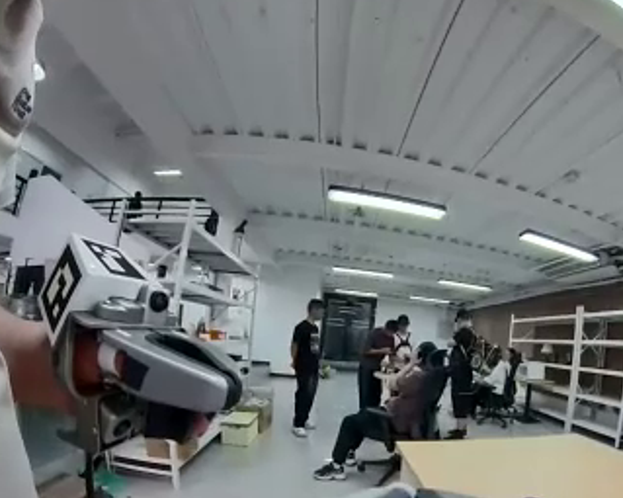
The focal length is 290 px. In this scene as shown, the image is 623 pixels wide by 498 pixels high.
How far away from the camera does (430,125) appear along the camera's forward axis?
2.46m

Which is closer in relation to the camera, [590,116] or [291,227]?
[590,116]

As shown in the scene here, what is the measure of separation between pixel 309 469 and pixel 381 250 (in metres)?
4.02

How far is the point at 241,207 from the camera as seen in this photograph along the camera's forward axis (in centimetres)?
477.7

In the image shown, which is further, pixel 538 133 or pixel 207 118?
pixel 207 118

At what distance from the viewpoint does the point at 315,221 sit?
503.9 cm

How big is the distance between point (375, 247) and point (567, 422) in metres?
4.55

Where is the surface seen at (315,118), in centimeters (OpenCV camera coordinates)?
(-0.5, -116.1, 274.9)

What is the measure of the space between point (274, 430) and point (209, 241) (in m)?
2.29

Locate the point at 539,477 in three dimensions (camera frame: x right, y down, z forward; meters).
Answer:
(0.703, 0.709, 0.555)

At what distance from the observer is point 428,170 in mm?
2954

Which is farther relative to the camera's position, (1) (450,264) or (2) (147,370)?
(1) (450,264)

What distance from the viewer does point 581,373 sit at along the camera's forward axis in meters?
3.31

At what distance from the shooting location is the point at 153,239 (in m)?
2.91

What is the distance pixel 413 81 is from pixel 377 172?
3.503 ft

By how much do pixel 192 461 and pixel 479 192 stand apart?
3.86m

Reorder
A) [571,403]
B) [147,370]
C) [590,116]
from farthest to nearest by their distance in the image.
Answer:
[571,403]
[590,116]
[147,370]

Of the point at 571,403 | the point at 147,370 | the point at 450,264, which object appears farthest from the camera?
the point at 450,264

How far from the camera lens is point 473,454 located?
819mm

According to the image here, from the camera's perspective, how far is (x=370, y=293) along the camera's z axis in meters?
5.85

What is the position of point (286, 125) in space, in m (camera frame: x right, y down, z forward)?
(-0.266, -1.146, 2.929)

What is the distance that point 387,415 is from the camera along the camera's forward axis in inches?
81.34

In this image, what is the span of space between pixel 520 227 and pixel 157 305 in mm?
4536
